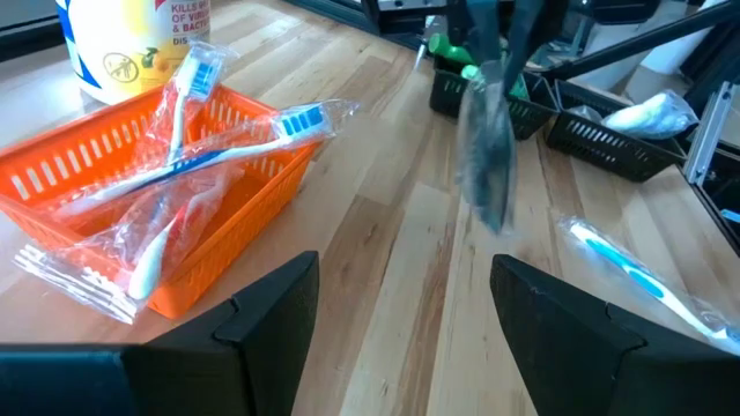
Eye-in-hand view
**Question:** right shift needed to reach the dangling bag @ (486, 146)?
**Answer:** yes

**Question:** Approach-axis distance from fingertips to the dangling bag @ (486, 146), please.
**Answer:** 10.6 centimeters

